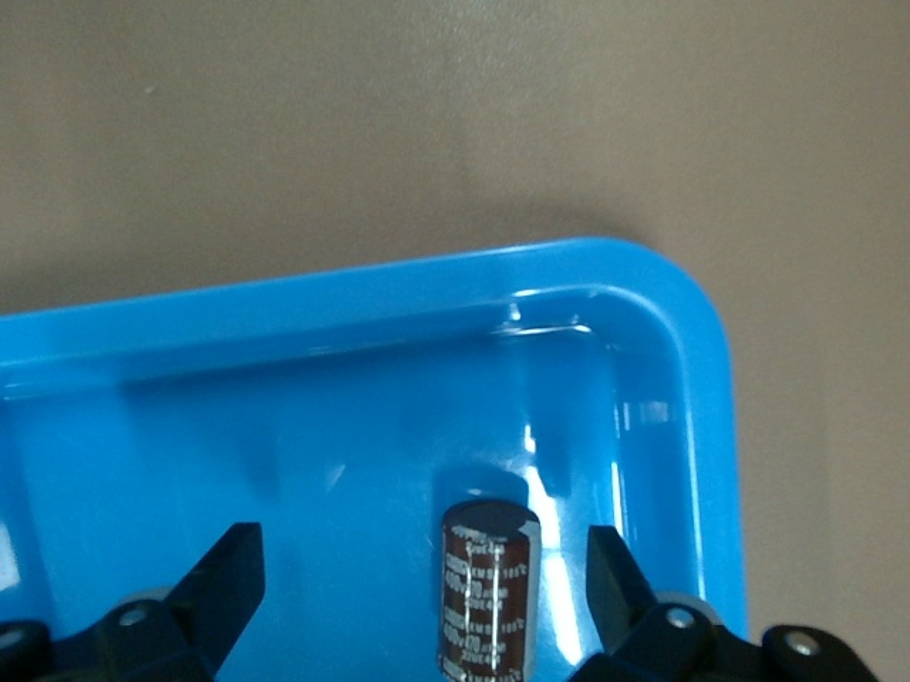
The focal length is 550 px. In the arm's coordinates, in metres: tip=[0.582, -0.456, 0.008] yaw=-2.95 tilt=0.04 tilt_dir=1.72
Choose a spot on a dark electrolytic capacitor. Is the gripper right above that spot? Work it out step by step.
Dark electrolytic capacitor: pixel (491, 536)
Going straight down, the gripper lands at: (427, 534)
Error right in the picture ≈ 0.020 m
Error up in the picture ≈ 0.012 m
Picture right, in the arm's axes = (cos(yaw), sin(yaw)) = (cos(-2.95), sin(-2.95)) = (-0.982, -0.190)
Picture up, in the arm's axes = (-sin(yaw), cos(yaw)) = (0.190, -0.982)
Move = error right * picture right + error up * picture up = 0.020 * (-0.982, -0.190) + 0.012 * (0.190, -0.982) = (-0.017, -0.016) m
Target = tip + move = (0.582, -0.456) + (-0.017, -0.016) = (0.565, -0.472) m
Distance to move = sqrt((-0.017)^2 + (-0.016)^2) = 0.023 m
Lined up (within 0.02 m)? 0.023 >= 0.02, so no
